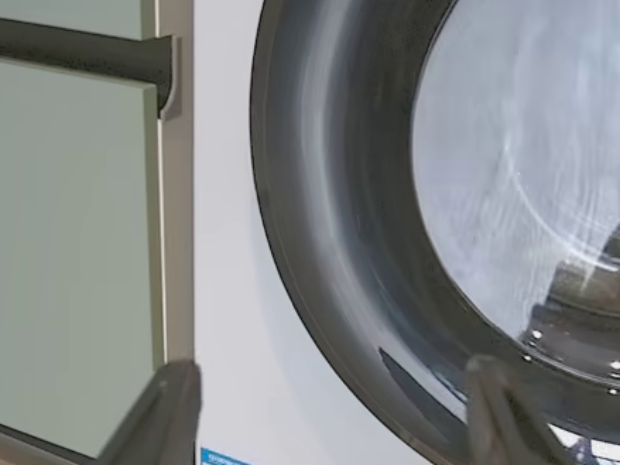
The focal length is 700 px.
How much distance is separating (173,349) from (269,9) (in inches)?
12.53

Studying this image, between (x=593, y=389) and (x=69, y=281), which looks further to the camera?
(x=69, y=281)

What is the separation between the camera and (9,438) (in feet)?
2.590

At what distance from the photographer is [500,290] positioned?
43.9 cm

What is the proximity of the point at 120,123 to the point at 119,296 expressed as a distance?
0.149 m

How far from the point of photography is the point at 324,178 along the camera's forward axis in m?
0.420

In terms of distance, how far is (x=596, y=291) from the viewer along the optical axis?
1.368 ft

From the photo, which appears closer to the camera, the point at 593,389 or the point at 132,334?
the point at 593,389

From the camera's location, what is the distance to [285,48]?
0.380 m

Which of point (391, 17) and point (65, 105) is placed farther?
point (65, 105)

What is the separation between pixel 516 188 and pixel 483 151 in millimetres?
30

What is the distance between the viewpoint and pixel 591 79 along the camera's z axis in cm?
37.5

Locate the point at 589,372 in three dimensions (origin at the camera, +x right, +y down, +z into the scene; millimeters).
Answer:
(177, 89, 425)

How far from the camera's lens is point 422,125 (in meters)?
0.417

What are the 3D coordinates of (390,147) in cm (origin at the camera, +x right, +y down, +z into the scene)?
(4.9, -5.1, 42.2)

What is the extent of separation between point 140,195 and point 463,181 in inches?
9.40

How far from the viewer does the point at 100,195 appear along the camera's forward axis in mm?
530

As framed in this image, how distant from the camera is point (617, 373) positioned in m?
0.418

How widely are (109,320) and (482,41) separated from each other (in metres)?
0.376

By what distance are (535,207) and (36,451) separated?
0.629 metres

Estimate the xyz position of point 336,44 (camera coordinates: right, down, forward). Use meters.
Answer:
(0.015, -0.103, 0.385)
